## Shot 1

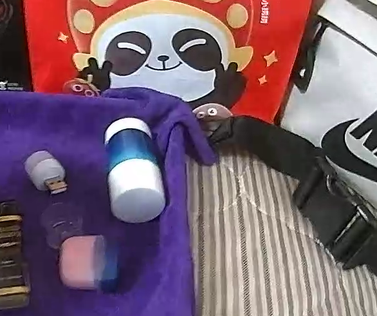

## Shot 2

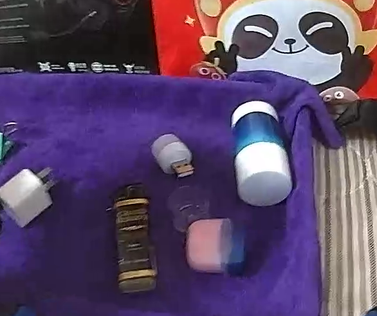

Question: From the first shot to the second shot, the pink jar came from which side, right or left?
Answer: Left

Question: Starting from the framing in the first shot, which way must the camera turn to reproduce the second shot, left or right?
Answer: Left

